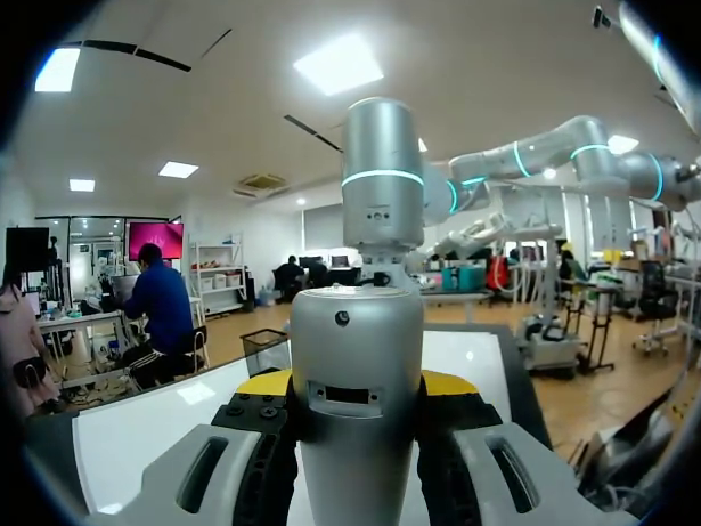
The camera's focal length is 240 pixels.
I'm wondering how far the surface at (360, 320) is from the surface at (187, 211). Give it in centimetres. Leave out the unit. 543
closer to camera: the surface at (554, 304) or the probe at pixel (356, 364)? probe at pixel (356, 364)
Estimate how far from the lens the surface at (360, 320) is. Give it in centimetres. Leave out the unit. 7
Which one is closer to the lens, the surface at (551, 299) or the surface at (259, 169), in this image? surface at (551, 299)
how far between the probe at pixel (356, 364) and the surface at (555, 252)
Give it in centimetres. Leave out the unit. 231
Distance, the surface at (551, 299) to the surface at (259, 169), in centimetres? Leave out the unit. 435
